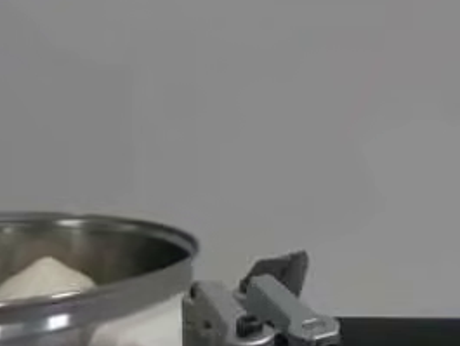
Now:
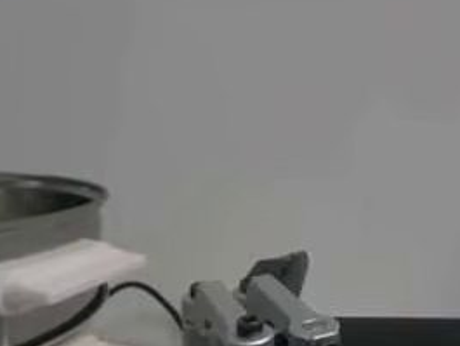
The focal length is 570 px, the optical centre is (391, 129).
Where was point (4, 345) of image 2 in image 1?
out of view
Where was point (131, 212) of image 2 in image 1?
[207, 247]
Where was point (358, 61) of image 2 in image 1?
[433, 103]
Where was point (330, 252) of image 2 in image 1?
[403, 294]
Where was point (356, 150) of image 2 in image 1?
[430, 192]
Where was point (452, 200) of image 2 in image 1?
out of view
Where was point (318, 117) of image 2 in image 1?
[392, 158]
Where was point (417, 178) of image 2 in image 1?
out of view
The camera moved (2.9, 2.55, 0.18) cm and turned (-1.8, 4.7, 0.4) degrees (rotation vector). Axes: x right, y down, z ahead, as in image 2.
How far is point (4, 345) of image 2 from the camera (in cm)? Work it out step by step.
Same point in image 1: out of view, so can't triangulate
Depth by eye ≈ 29.3 cm
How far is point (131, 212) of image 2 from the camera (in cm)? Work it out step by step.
Same point in image 1: (207, 247)
Lens distortion: small
Without the rotation = (207, 247) rotated by (1.8, -4.7, -0.4) degrees = (156, 233)
Parallax in x = 156 − 131 = 25 px
Pixels from centre = 156 − 391 = -235 px
Depth = (focal length × move right − pixels from centre × move ahead) ÷ parallax = (570 × 2.9 − (-235) × 0.18) ÷ 25 = (1653 − (-42.3)) ÷ 25 = 1695.3 ÷ 25 = 67.8 cm
